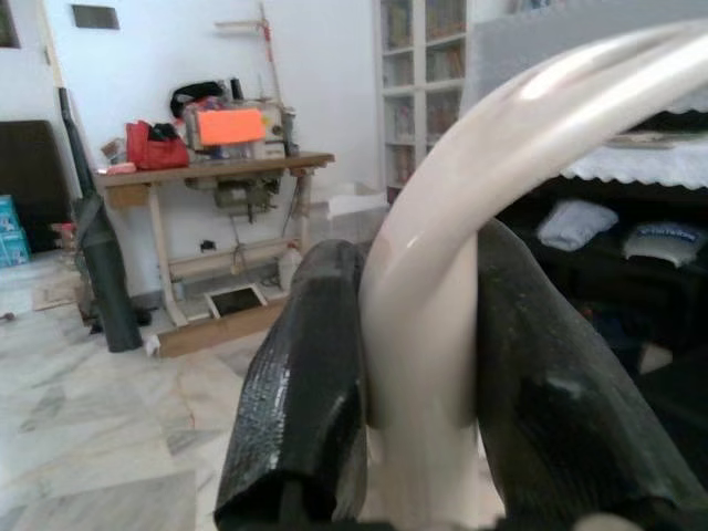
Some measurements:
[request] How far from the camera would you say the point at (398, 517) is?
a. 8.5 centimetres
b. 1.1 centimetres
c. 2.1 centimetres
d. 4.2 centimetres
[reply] a
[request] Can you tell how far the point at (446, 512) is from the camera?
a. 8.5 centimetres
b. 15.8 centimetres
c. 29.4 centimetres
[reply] a
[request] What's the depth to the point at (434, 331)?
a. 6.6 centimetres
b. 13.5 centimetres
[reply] a
